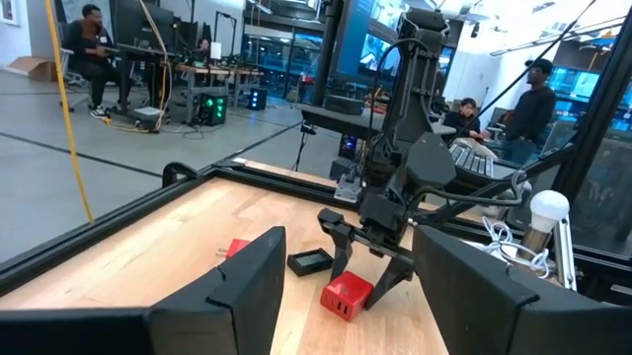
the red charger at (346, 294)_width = 1.9 in
